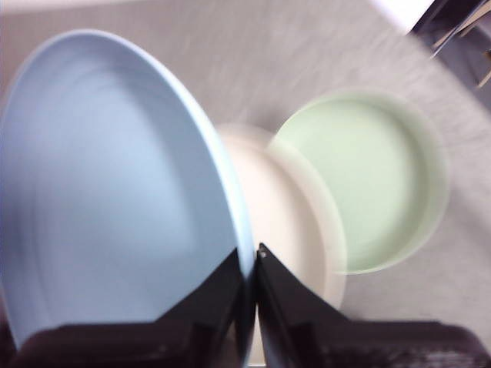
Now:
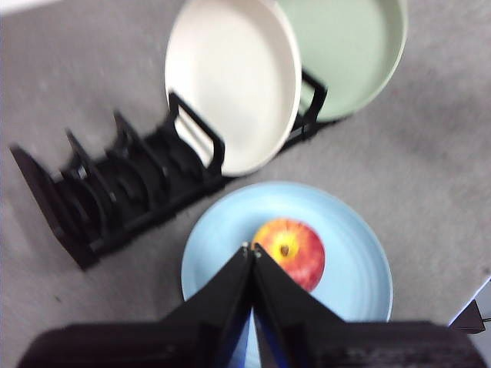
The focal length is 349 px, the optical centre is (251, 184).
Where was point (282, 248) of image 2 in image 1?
out of view
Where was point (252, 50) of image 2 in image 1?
[260, 219]
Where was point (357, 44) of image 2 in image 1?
[362, 201]
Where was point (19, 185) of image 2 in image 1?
out of view
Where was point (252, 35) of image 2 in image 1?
[263, 204]
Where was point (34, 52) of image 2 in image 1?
out of view
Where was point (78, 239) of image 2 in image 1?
out of view
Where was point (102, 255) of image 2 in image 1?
out of view
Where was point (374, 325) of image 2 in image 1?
on the gripper
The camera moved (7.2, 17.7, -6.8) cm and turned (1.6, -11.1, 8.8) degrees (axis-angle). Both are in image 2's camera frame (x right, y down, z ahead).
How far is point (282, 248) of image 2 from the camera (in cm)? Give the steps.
Same point in image 1: out of view, so can't triangulate
Depth by eye: about 30.1 cm
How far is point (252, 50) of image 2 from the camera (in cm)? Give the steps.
Same point in image 1: (260, 219)
Lens distortion: small
With the camera's turn undone = (260, 219) rotated by (-1.6, 11.1, -8.8) degrees = (335, 223)
Disparity in y = 223 - 50 = 173 px
Pixels from centre = 223 - 184 = 39 px
Depth = (focal length * move down - pixels from centre * move ahead) / disparity = (349 * 17.7 - 39 * (-6.8)) / 173 = (6177.3 - (-265.2)) / 173 = 6442.5 / 173 = 37.2 cm
